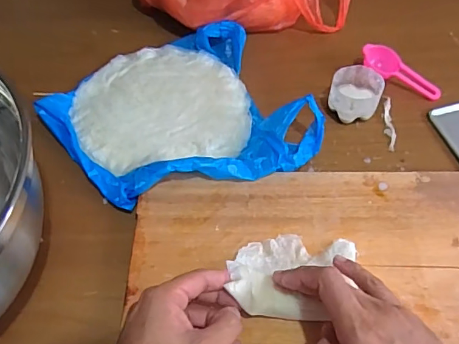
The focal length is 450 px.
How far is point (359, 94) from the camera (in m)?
0.497
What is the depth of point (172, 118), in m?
0.536
